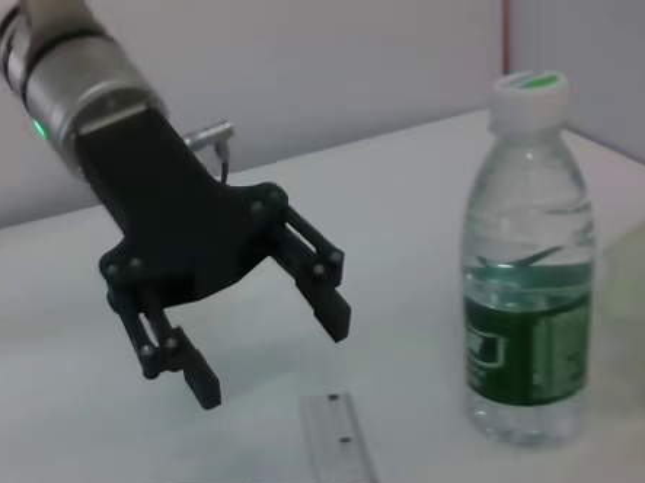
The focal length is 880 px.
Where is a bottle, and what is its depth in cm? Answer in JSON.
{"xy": [530, 246], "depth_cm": 38.8}
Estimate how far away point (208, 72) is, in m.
0.83
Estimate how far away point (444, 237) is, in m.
0.67
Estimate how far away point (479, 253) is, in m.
0.40
